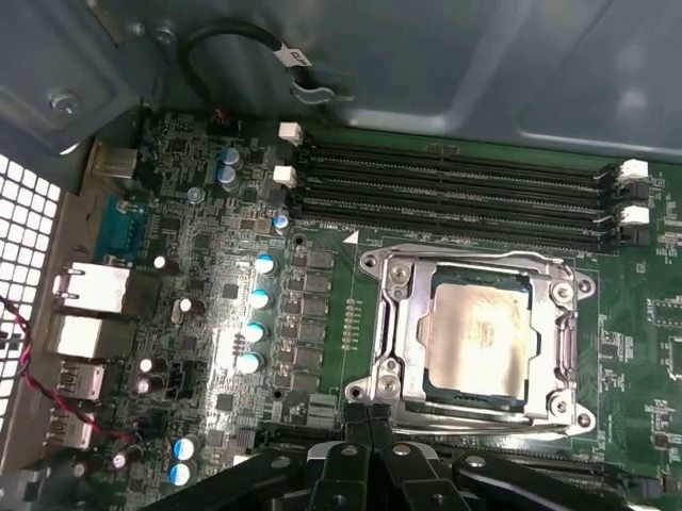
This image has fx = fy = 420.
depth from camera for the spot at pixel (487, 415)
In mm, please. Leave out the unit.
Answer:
170
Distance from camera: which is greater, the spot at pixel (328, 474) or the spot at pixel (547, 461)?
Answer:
spot at pixel (547, 461)
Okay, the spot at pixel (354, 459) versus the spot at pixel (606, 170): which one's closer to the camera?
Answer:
spot at pixel (354, 459)
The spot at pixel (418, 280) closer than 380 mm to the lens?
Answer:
yep
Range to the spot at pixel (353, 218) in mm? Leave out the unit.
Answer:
188
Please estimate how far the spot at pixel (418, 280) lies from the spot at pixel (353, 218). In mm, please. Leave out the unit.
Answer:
39
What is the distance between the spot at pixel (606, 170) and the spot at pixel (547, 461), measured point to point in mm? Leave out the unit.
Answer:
126
